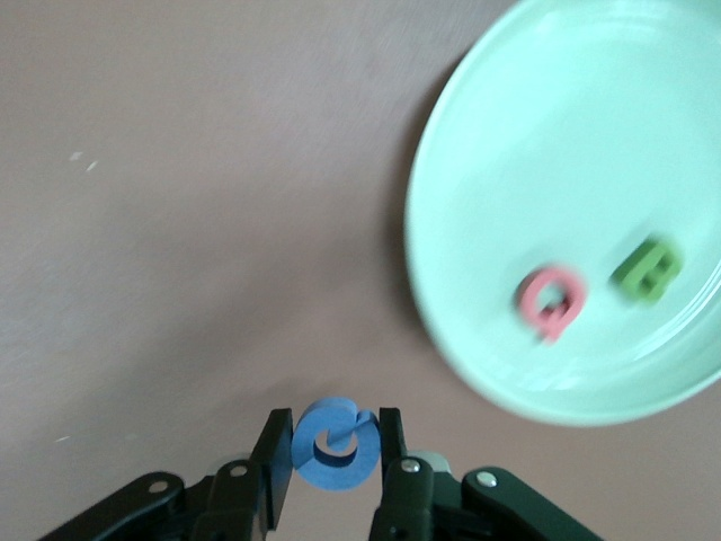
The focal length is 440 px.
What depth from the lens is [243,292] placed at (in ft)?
0.654

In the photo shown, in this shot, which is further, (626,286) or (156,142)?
(626,286)

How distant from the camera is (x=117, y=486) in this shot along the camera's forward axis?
0.700 ft

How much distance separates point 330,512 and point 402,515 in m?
0.164

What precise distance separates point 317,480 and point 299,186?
118 millimetres

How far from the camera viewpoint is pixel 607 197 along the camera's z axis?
0.208m

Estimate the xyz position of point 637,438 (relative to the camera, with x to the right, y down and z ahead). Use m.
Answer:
(0.156, 0.095, 0.246)

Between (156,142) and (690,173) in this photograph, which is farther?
(690,173)

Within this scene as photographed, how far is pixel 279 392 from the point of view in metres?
0.213

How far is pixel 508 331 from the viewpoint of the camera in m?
0.212

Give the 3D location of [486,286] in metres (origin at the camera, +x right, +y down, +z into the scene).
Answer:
(0.059, 0.007, 0.208)

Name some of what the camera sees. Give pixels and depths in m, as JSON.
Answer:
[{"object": "blue foam letter", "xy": [332, 445], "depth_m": 0.147}, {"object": "round mint-green plate", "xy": [542, 224], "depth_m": 0.207}]

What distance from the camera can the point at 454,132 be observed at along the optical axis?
0.608 feet

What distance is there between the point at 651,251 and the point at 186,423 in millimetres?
242

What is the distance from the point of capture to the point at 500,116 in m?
0.193

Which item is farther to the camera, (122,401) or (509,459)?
(509,459)

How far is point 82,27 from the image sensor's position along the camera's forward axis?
0.552 ft

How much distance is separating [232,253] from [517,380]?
0.145 metres
